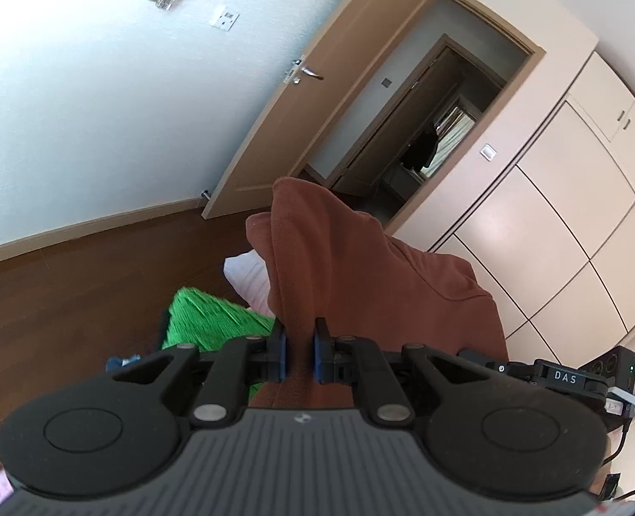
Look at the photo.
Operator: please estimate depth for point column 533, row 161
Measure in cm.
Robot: 151 cm
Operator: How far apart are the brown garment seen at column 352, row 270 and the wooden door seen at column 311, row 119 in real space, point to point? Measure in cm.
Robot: 170 cm
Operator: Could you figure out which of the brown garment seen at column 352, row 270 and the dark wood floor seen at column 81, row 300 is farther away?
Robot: the dark wood floor
